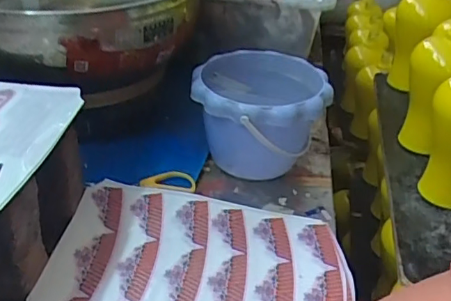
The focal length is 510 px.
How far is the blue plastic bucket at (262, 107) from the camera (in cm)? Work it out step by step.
Edge pixels: (190, 95), (334, 95)
Physical size ≈ 17.6 cm
Size in the image = 334 − 190 = 144 px
Distance = focal length × physical size / size in the image = 510 × 17.6 / 144 = 62.3 cm
